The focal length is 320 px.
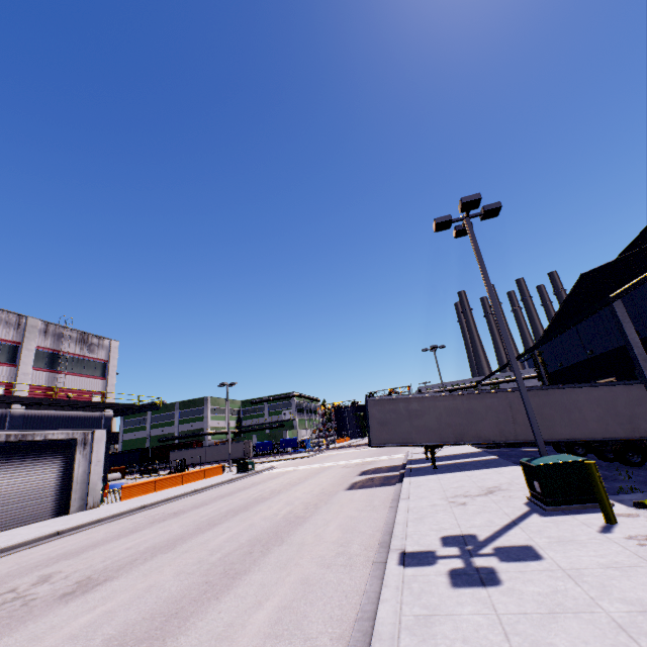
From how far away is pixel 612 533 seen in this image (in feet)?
20.5

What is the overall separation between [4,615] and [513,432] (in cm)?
1960

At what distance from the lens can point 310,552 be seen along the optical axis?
27.1 ft

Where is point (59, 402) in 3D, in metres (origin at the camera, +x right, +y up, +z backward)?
(-20.34, -6.11, -24.89)

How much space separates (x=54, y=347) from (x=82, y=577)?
26.7m

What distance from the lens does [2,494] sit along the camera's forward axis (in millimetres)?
16859

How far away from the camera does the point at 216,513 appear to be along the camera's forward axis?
1519 cm

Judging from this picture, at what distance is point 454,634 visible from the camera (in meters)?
3.95

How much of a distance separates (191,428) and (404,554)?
7946 centimetres

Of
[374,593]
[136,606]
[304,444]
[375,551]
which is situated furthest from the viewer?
[304,444]

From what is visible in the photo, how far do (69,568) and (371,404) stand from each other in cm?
1439

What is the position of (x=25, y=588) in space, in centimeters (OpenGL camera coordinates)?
(-779, -694, -846)

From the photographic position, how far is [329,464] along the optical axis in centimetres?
3234

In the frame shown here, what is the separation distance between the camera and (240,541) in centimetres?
1009

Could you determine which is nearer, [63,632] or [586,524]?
[63,632]

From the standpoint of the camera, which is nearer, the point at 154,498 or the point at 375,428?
the point at 375,428

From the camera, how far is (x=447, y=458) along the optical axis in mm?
21625

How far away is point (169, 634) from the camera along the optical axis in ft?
17.5

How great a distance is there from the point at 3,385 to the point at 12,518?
39.1 feet

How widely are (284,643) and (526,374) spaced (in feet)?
273

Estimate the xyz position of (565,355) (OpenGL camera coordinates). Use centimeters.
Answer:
(1958, -257, -2616)

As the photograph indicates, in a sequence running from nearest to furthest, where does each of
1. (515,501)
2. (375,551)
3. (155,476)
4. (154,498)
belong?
(375,551) < (515,501) < (154,498) < (155,476)
